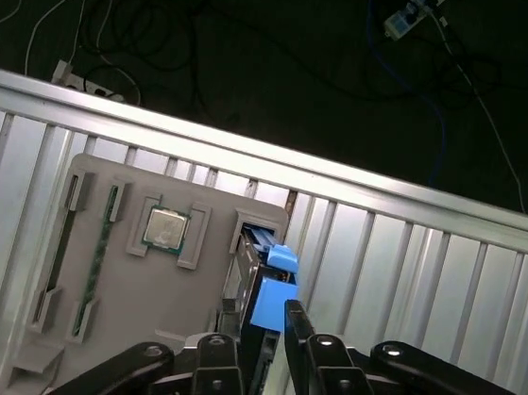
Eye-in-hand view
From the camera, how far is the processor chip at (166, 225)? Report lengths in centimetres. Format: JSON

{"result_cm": 33.5}

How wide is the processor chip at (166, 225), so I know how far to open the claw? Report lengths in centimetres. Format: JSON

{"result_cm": 3.4}

